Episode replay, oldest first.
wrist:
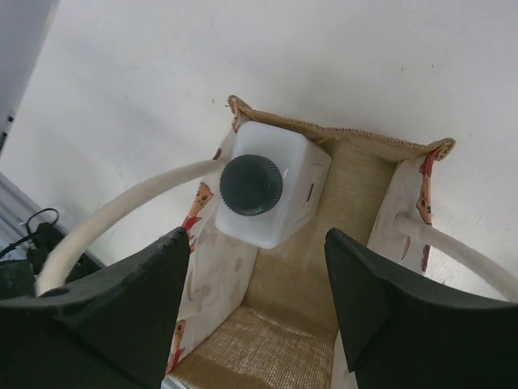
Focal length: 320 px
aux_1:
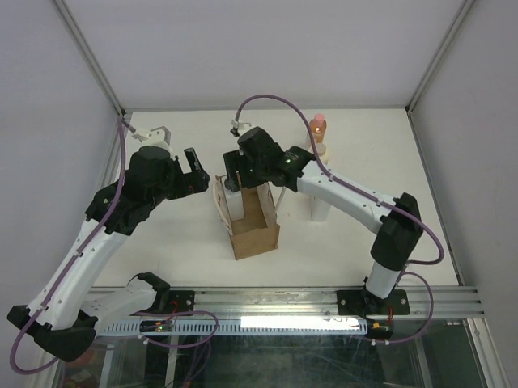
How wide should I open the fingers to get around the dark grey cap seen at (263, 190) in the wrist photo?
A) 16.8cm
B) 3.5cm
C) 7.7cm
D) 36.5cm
B)
